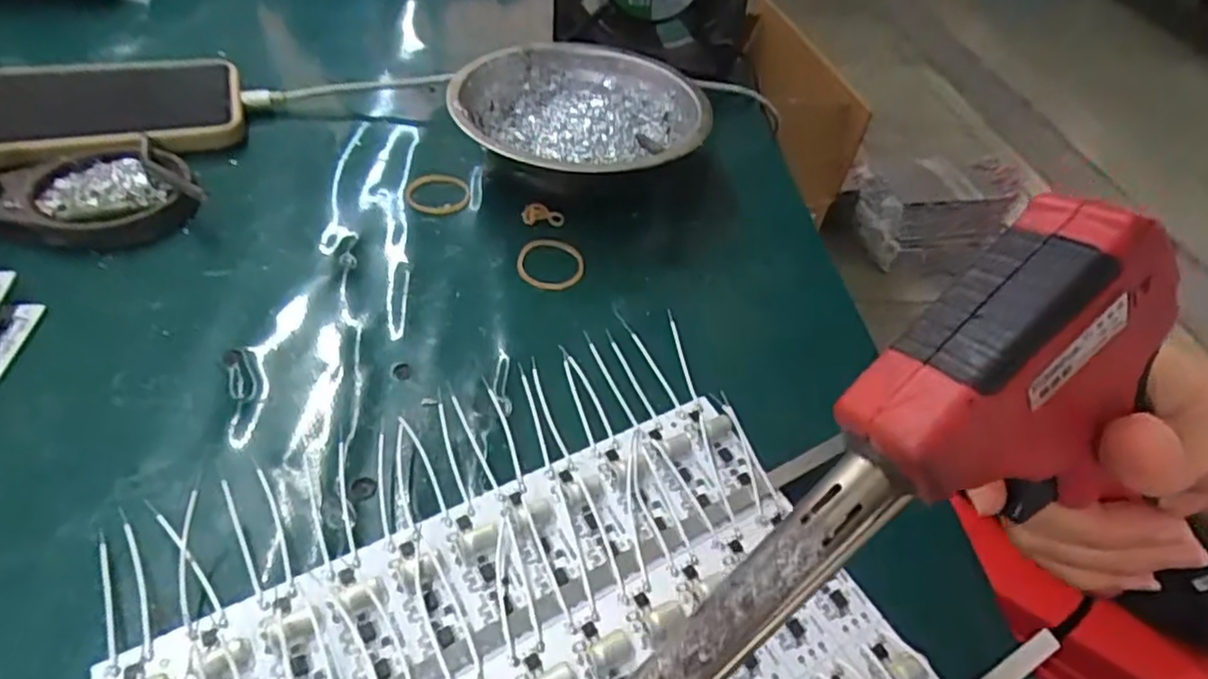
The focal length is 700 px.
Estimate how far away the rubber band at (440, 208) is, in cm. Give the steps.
Edges: (404, 189), (471, 200)
Actual size ≈ 3.3 cm
Size in pixels = √((471 - 404)² + (200 - 189)²) = 68 px
Depth = focal length × actual size / size in pixels = 700 × 3.3 / 68 = 34.0 cm
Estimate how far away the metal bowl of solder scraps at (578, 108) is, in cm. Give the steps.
Edges: (445, 96), (712, 120)
Actual size ≈ 13.9 cm
Size in pixels = √((712 - 445)² + (120 - 96)²) = 268 px
Depth = focal length × actual size / size in pixels = 700 × 13.9 / 268 = 36.3 cm
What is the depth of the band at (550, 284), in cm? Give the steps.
Edges: (515, 266), (585, 266)
Actual size ≈ 3.1 cm
Size in pixels = 585 - 515 = 70 px
Depth = focal length × actual size / size in pixels = 700 × 3.1 / 70 = 31.0 cm
